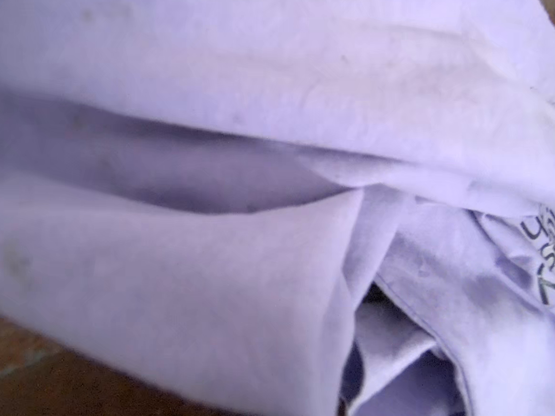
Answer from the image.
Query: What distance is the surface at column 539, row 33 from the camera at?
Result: 17.1 cm
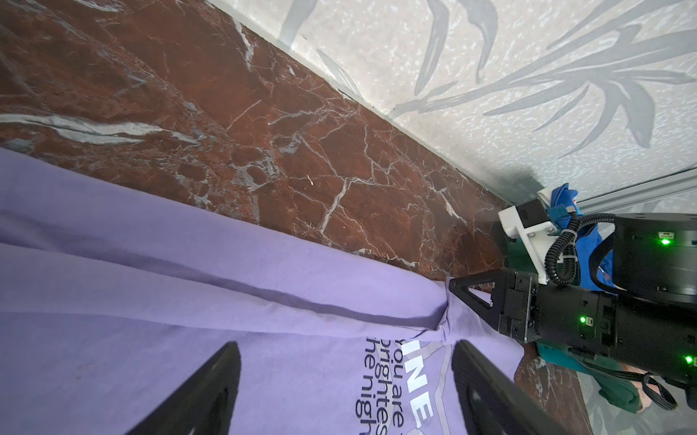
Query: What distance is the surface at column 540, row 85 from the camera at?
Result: 38.6 cm
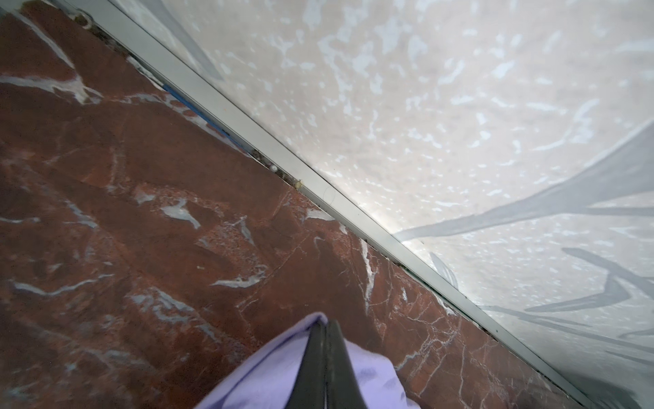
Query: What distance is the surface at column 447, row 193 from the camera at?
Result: 20.2 cm
